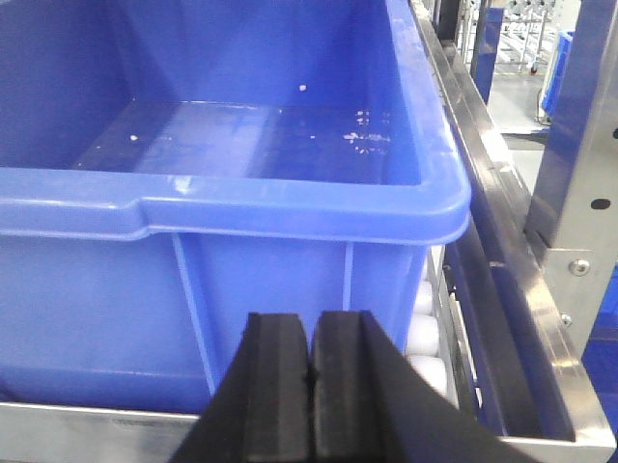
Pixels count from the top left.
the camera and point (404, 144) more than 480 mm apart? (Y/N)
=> N
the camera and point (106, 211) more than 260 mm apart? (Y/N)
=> N
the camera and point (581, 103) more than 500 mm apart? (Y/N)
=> N
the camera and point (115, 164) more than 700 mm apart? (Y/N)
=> N
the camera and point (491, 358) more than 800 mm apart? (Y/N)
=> N
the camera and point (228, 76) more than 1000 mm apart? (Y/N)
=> N
